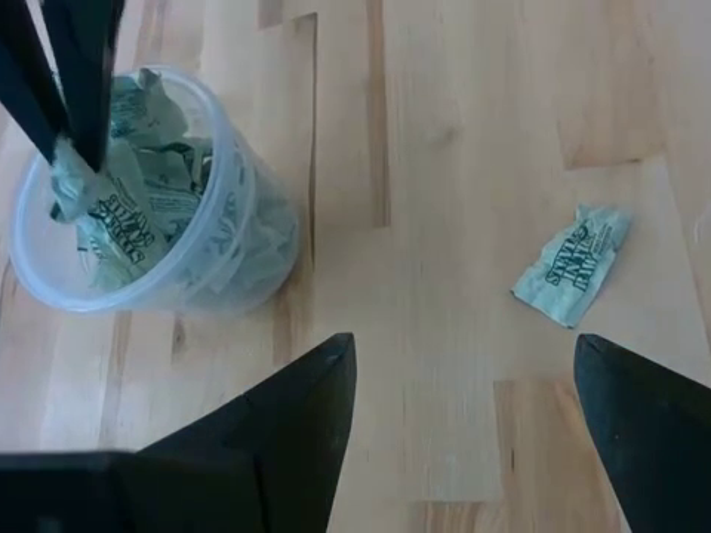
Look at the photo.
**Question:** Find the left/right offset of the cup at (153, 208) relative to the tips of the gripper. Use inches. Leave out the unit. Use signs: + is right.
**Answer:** -4.7

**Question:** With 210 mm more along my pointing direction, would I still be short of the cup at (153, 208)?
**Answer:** Nope.

